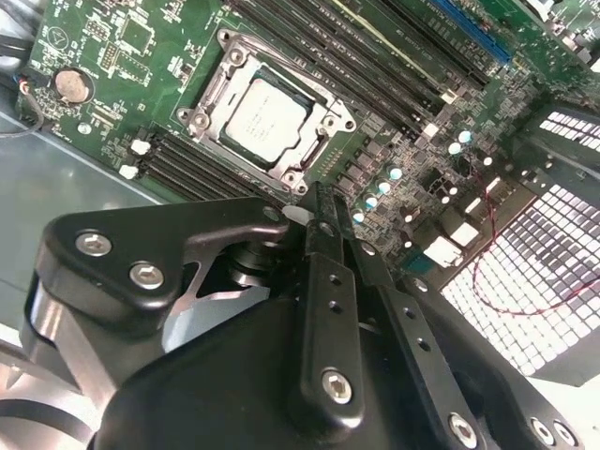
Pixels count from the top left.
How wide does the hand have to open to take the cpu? 1.7 inches.
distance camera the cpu 9.5 inches.
